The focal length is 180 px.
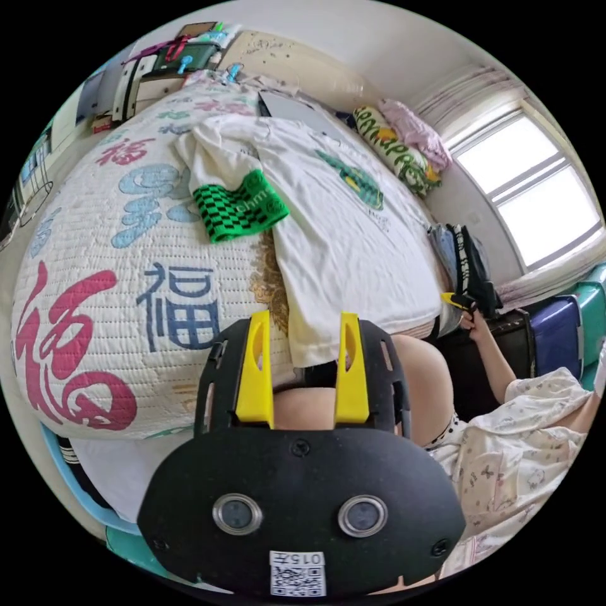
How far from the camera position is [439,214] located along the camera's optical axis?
1539 millimetres

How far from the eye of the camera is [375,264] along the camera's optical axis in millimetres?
401

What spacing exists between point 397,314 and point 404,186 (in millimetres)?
1746

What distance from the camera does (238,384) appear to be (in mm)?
72

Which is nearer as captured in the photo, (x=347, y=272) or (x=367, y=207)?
(x=347, y=272)

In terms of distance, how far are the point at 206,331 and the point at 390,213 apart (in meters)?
0.722

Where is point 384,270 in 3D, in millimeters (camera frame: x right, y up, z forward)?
(200, 99, 416)

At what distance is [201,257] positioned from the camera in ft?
0.710

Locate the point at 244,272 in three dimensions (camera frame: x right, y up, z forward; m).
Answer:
(-0.087, 0.053, 0.243)

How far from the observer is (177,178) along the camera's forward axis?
229 millimetres

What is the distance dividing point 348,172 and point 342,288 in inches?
20.69

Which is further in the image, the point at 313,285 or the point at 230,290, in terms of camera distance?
the point at 313,285

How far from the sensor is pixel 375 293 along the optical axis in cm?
36.5

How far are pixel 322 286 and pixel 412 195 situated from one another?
187.2 centimetres

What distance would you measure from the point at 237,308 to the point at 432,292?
66.0cm

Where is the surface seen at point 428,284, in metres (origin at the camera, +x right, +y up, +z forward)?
(0.459, 0.094, 0.563)

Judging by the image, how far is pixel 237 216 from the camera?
0.814ft

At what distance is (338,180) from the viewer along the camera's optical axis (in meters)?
0.459

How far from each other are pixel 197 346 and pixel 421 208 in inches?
77.60

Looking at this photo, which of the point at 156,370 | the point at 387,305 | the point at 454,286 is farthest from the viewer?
the point at 454,286

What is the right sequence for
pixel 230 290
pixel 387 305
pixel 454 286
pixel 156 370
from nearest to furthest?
1. pixel 156 370
2. pixel 230 290
3. pixel 387 305
4. pixel 454 286

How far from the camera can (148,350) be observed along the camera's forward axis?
0.148 meters

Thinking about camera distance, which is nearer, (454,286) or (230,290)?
(230,290)
